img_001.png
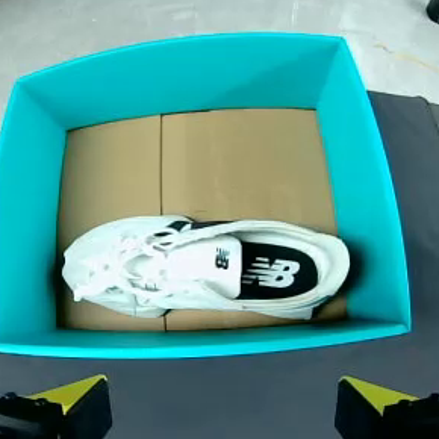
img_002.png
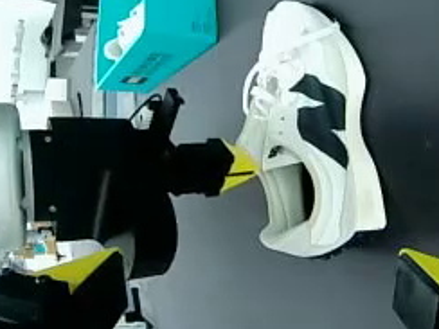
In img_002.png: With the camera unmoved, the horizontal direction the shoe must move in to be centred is left.
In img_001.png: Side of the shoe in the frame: left.
